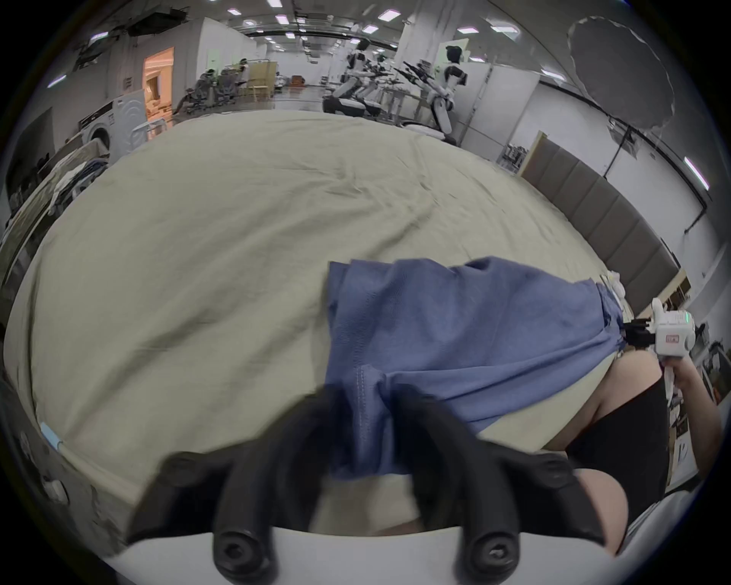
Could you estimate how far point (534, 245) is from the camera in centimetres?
33.9

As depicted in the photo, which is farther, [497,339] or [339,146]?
[339,146]

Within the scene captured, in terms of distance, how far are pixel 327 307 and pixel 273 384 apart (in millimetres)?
64

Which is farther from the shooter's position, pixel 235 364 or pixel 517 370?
pixel 517 370

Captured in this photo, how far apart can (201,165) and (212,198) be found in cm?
14.3

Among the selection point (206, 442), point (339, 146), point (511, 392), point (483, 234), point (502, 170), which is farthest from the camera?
point (502, 170)

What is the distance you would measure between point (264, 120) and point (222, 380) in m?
0.753

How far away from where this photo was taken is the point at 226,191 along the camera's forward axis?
0.699ft

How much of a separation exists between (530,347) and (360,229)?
0.701ft

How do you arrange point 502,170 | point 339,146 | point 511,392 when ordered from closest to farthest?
point 511,392 → point 339,146 → point 502,170

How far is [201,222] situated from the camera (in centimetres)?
17.2

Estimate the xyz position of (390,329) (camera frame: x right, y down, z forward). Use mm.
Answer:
(17, 25, 150)

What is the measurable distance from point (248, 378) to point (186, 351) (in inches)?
1.91

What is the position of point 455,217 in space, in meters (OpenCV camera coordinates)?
(0.132, -0.113, 0.291)

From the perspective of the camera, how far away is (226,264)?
0.151 meters

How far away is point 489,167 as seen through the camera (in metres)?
0.800

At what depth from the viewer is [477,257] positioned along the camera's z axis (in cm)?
23.9

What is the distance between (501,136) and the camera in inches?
78.38

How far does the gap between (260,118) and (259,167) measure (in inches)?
20.40

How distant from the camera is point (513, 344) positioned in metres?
0.172

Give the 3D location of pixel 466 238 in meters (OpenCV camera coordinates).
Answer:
(0.133, -0.073, 0.261)

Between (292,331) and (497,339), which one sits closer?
(292,331)

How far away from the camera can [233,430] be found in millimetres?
89
